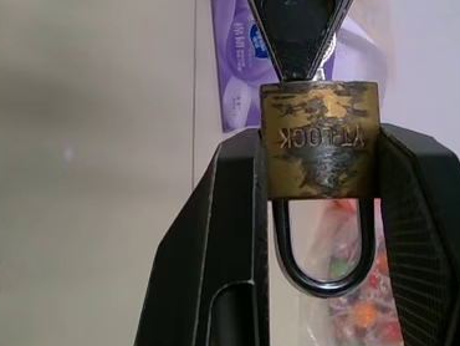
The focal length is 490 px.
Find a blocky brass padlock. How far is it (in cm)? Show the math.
Location: (320, 125)
Edges: (320, 81), (322, 198)
Size in the image = sqrt((322 - 320)^2 + (198 - 81)^2) = 117 px
Real size: about 2.3 cm
Depth = focal length * real size / size in the image = 490 * 2.3 / 117 = 9.6 cm
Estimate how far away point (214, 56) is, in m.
0.347
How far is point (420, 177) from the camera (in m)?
0.074
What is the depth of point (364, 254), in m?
0.097
